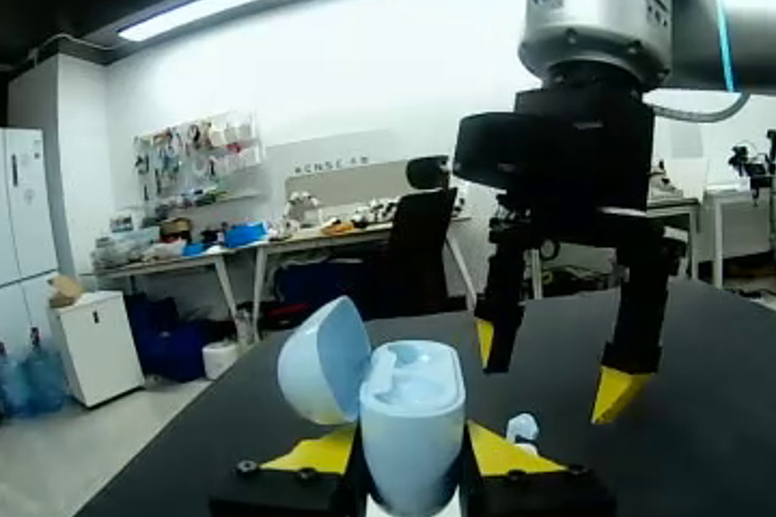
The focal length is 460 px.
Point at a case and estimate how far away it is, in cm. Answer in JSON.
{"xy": [410, 421], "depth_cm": 9.6}
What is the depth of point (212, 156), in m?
3.064
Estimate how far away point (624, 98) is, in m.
0.214
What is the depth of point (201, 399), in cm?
44.4
